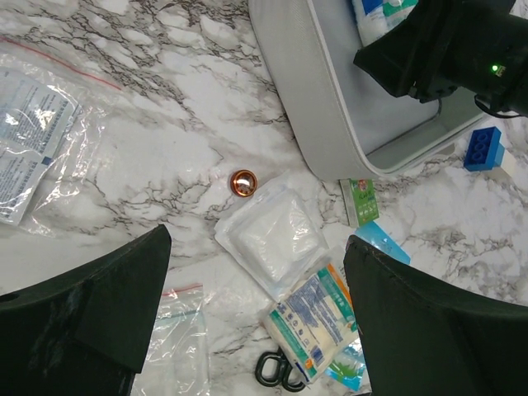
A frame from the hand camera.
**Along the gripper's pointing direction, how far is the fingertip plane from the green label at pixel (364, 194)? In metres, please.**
~0.161 m

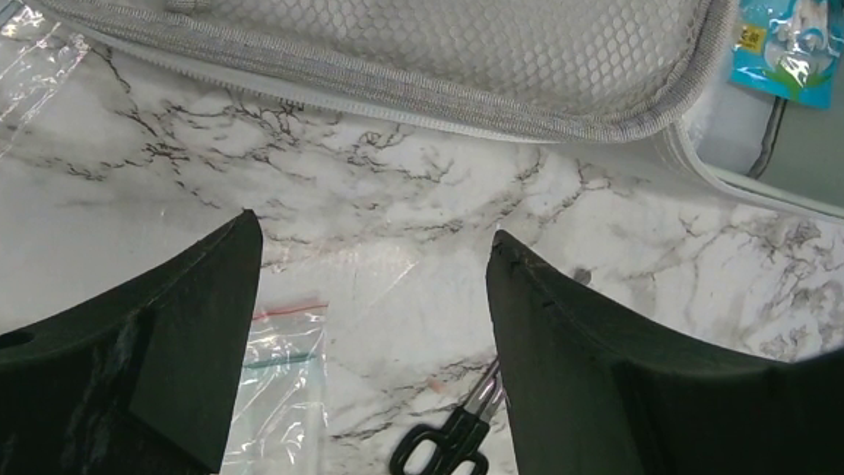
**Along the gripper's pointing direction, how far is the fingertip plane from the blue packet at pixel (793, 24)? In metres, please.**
~0.185 m

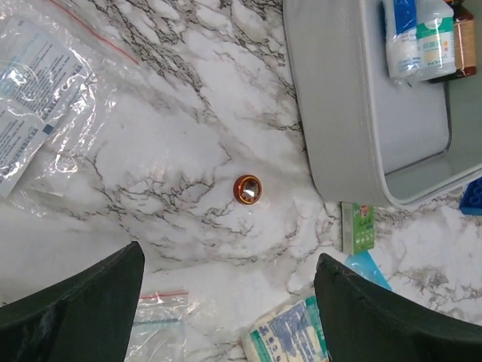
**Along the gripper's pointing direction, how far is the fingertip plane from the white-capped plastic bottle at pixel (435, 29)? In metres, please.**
~0.294 m

